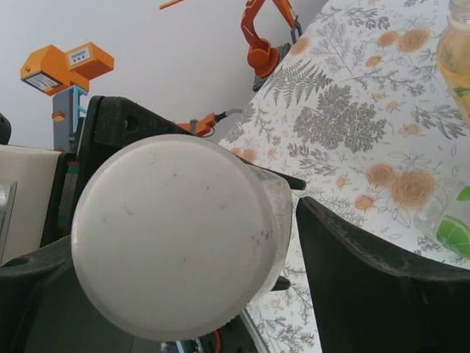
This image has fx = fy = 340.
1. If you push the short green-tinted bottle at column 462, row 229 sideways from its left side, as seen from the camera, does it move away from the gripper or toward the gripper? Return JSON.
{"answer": "away from the gripper"}
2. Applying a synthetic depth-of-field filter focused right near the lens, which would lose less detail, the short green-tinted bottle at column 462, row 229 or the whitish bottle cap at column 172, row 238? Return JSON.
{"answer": "the whitish bottle cap"}
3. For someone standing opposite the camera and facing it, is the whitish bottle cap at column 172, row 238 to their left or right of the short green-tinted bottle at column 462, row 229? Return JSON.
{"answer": "right"}
